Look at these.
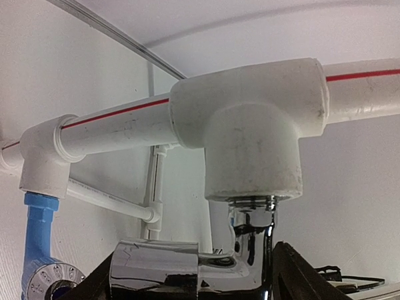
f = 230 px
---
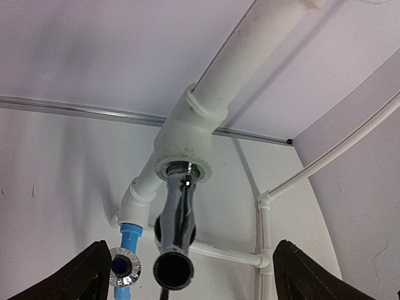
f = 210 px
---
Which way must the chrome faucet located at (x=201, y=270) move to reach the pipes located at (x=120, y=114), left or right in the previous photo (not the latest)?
left
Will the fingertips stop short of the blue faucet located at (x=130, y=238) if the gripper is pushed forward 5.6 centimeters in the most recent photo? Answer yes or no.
yes
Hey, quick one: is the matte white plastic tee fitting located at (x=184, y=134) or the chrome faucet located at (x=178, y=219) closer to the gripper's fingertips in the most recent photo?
the chrome faucet
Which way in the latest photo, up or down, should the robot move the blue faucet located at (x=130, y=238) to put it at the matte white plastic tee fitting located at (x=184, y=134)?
up
